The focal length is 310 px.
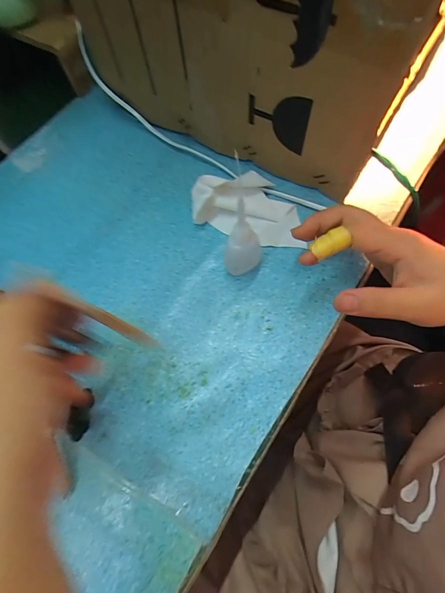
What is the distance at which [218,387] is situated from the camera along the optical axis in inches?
10.19

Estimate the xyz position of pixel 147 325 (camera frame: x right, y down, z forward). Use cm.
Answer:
(-7.0, 2.7, 28.4)

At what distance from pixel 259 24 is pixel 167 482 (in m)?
0.34

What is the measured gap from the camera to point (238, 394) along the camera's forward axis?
0.26 metres

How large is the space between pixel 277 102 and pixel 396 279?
173 mm

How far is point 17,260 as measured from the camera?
32.1cm

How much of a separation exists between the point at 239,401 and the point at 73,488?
145mm

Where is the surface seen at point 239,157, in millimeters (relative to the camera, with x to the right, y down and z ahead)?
(20, -157, 346)

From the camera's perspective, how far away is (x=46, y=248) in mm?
325

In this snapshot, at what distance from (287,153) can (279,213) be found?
57 millimetres

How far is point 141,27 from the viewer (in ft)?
0.89

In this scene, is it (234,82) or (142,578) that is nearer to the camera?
(142,578)

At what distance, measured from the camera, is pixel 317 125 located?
0.26m

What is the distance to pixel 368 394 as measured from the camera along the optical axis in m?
0.36

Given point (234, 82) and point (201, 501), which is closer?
point (201, 501)

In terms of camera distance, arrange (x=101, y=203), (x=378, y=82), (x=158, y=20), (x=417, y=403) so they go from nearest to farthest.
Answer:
1. (x=378, y=82)
2. (x=158, y=20)
3. (x=417, y=403)
4. (x=101, y=203)

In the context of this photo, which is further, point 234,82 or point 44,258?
point 44,258

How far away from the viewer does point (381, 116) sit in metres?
0.23

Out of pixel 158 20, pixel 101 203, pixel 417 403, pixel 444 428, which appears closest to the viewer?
pixel 444 428

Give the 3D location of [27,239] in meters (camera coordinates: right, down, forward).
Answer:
(-0.211, -0.062, 0.331)

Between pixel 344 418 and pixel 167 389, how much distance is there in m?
0.24

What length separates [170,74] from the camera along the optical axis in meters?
0.30

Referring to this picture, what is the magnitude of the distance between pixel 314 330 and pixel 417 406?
0.457 feet
